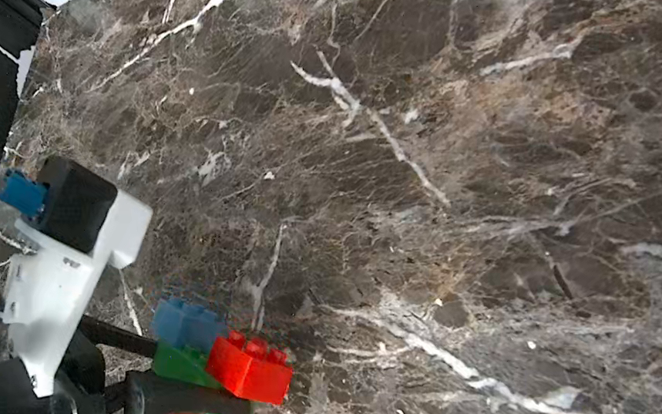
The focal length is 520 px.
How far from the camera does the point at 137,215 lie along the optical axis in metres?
0.216

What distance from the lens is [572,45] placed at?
1.045 ft

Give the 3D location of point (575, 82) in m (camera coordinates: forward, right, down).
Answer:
(0.311, 0.115, -0.055)

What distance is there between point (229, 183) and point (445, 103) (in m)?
0.159

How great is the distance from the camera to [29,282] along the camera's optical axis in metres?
0.201

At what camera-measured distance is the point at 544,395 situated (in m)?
0.258

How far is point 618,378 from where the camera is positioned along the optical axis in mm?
250

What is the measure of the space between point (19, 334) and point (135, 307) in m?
0.204

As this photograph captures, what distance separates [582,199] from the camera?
0.286m

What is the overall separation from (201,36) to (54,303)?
0.344 meters

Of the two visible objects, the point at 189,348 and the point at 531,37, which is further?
the point at 531,37

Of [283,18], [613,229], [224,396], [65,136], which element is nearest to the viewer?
[224,396]

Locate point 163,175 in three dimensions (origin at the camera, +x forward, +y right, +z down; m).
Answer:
(0.442, -0.148, -0.026)

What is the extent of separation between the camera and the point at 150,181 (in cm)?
44.9

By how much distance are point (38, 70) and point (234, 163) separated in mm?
421

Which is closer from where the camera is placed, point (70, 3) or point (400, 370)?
point (400, 370)

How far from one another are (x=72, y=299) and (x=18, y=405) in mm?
49

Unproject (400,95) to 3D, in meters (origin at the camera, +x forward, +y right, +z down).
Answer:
(0.357, 0.038, -0.062)

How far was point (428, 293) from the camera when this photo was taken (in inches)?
11.78

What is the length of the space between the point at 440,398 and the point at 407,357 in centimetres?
2.6

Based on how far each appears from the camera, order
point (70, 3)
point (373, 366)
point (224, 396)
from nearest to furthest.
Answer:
point (224, 396) < point (373, 366) < point (70, 3)

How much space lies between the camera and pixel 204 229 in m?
0.395
